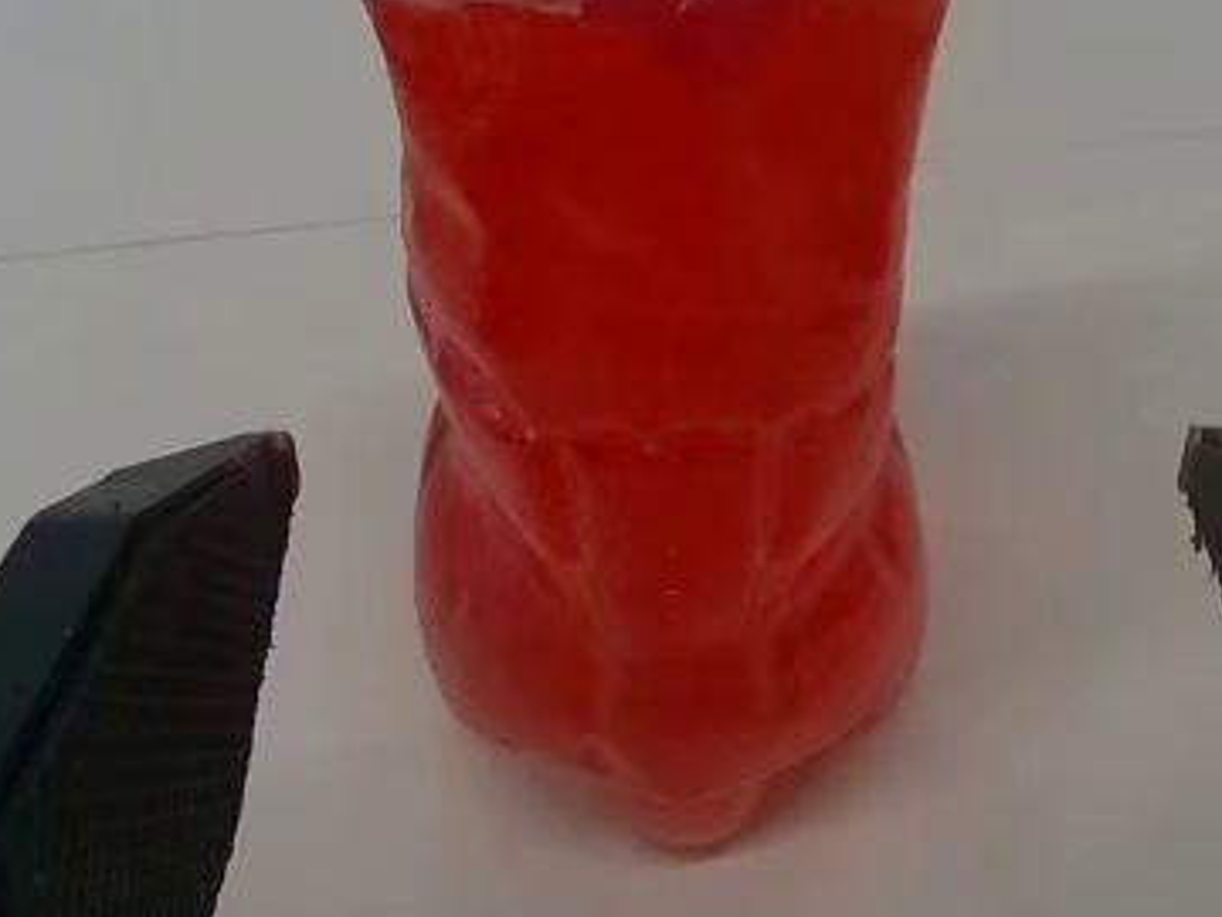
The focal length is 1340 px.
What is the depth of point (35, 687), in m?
0.064
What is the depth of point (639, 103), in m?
0.098
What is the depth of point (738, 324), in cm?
11.0
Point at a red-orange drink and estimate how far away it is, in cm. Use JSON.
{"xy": [656, 202], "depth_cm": 10.3}
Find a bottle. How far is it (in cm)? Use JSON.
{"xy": [599, 28], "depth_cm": 9.5}
